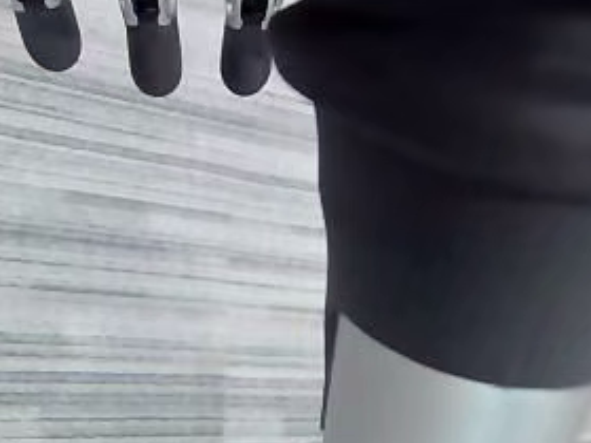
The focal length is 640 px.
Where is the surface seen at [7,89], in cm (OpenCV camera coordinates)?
(-26.0, -11.9, 55.9)

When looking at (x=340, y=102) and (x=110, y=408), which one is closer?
(x=340, y=102)

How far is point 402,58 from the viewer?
0.055 metres

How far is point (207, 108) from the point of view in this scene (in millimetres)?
656

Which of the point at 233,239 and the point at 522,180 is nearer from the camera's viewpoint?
the point at 522,180

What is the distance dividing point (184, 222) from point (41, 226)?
135 millimetres

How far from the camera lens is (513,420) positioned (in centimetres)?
7.3

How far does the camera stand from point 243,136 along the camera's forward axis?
67.5 centimetres

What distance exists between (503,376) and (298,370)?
63.1 centimetres

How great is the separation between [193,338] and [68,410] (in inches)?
4.99

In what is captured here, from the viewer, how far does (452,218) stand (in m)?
0.060

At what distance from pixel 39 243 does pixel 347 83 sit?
0.556m

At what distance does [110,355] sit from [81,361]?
2.6 centimetres

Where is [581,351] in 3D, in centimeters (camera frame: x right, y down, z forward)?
(2.9, 1.3, 6.6)

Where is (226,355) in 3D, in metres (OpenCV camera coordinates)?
(-0.069, 0.132, 0.645)

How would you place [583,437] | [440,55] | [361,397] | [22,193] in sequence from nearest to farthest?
[440,55], [361,397], [22,193], [583,437]

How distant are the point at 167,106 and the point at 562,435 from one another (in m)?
0.598

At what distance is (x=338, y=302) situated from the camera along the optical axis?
0.078 metres

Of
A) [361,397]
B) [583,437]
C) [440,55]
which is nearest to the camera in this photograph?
[440,55]

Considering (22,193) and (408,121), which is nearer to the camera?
(408,121)

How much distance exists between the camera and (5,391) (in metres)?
0.546

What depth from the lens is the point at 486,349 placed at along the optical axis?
0.067 m

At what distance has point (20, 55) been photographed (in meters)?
0.566
